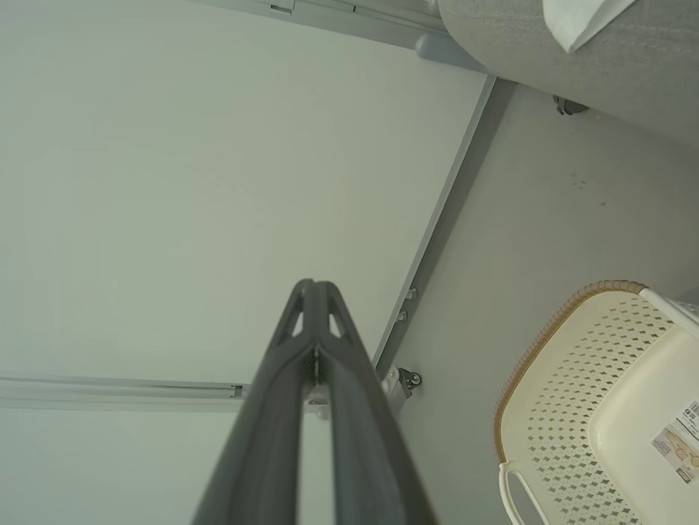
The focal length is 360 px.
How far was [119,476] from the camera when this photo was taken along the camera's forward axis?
84.2 cm

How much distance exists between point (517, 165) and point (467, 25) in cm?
48.2

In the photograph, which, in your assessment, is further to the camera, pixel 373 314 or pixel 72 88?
pixel 373 314

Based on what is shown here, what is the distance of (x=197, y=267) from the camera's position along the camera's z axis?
852 millimetres

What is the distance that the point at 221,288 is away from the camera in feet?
2.941

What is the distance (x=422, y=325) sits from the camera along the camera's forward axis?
105.5cm

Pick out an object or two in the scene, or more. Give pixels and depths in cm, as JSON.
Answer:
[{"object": "grey cushion", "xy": [639, 57], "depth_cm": 20.8}]

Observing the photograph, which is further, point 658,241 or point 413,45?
point 413,45

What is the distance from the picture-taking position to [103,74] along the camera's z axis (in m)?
0.621

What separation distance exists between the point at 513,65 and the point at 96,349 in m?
1.124

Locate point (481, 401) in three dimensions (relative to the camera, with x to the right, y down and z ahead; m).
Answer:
(0.287, 0.301, 0.786)

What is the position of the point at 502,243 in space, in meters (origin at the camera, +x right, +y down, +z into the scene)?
(0.320, -0.039, 0.796)

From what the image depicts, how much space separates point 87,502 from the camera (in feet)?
2.515

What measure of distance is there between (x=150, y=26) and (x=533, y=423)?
0.893 m

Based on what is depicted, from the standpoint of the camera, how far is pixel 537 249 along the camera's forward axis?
2.307ft

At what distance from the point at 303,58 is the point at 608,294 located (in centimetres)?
62.1

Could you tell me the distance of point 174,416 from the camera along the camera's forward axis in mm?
1006

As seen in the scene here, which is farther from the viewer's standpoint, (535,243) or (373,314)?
(373,314)
